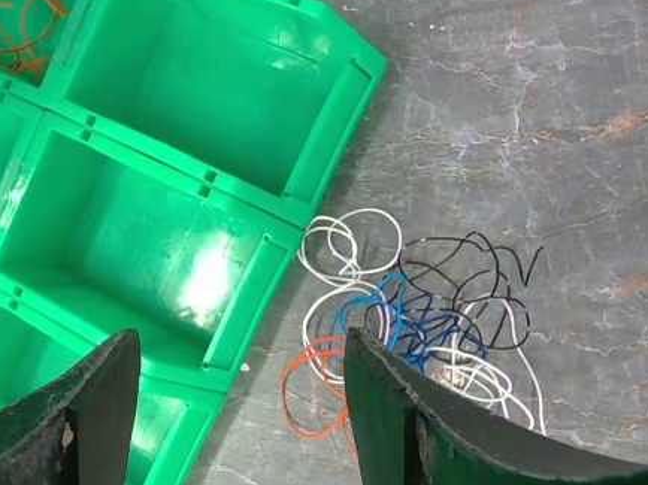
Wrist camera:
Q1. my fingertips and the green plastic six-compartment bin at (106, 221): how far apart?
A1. Approximately 32.4 cm.

